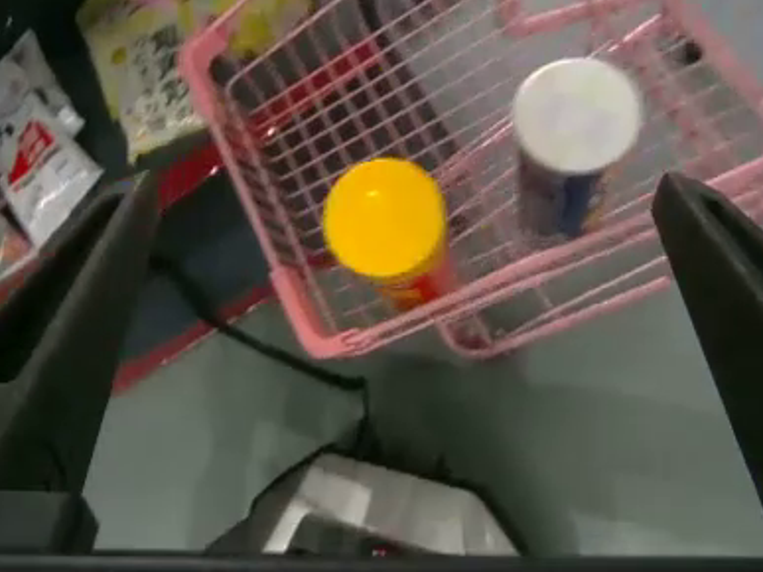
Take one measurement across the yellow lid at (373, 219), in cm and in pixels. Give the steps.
Real span ~ 6.7 cm
Edge pixels: (324, 219), (444, 219)
Span in the image = 444 - 324 = 120 px
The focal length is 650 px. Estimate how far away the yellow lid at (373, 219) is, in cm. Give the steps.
Distance from the camera = focal length * real span / span in the image = 650 * 6.7 / 120 = 36.3 cm
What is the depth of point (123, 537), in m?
1.269
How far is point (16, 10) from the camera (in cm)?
86.0
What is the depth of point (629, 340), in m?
0.985
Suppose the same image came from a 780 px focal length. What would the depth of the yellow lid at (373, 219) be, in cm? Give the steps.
Distance from the camera = focal length * real span / span in the image = 780 * 6.7 / 120 = 43.5 cm
